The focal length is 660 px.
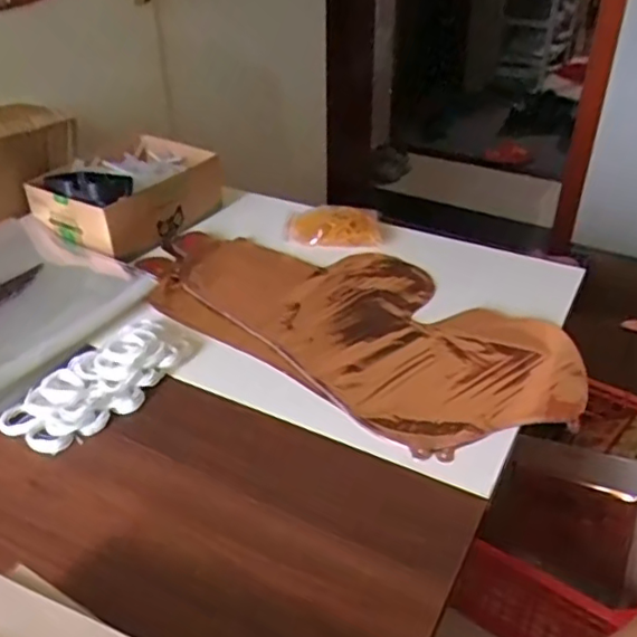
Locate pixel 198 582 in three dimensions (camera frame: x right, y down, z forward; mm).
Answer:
(-72, 159, 396)

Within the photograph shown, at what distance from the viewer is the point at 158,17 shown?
2.809 ft

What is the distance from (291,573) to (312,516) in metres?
0.045

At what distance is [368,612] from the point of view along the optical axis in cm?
38.2

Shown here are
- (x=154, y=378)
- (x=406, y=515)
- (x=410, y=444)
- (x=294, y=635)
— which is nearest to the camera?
(x=294, y=635)

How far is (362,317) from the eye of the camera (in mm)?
642

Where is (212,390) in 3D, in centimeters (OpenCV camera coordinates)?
(-8.8, 6.0, 54.4)

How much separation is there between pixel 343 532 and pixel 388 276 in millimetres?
315

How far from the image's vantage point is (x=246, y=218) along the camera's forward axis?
0.787m

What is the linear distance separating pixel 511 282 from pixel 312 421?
365 millimetres

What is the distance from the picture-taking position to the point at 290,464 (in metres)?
0.474

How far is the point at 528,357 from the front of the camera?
579 mm

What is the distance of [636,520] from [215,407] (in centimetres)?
53.8

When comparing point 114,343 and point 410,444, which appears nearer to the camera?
point 410,444

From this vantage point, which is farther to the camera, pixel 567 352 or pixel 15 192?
pixel 15 192

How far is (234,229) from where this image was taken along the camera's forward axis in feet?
2.541

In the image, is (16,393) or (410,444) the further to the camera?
(16,393)

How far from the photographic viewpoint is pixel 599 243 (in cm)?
246.9

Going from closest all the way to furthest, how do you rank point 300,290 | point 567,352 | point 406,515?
1. point 406,515
2. point 567,352
3. point 300,290

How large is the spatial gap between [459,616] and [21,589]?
613 mm

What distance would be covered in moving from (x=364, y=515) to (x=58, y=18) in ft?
2.478

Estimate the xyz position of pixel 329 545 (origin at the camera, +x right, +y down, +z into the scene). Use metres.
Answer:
(0.007, 0.145, 0.417)

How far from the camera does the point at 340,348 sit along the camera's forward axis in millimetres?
649
